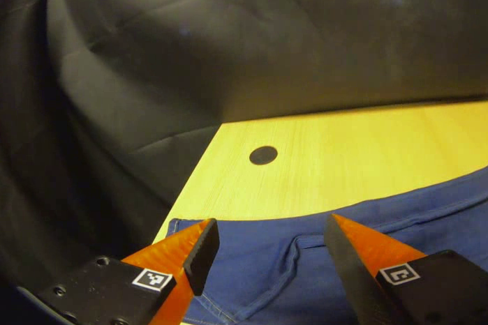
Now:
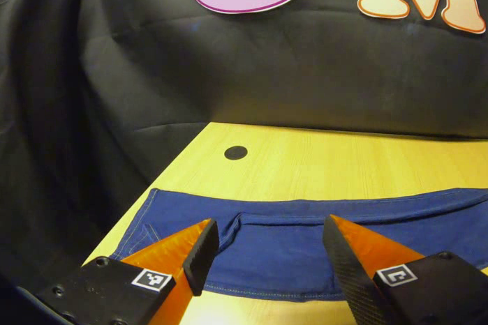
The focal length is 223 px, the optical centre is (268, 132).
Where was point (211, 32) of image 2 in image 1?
[204, 14]
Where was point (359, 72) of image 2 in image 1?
[390, 35]
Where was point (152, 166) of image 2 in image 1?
[166, 186]
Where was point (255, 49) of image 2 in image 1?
[263, 24]
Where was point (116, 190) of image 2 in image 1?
[133, 216]
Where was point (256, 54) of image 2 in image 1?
[265, 31]
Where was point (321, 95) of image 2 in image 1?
[352, 68]
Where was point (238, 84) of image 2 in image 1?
[249, 71]
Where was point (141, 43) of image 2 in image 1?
[123, 46]
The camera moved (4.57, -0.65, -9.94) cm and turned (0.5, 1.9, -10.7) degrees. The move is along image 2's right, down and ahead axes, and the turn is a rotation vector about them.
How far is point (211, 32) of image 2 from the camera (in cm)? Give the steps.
Same point in image 1: (204, 14)
Lens distortion: too large to triangulate
Depth: about 44.1 cm
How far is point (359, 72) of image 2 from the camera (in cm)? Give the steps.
Same point in image 1: (390, 35)
Lens distortion: too large to triangulate
Depth: about 42.5 cm
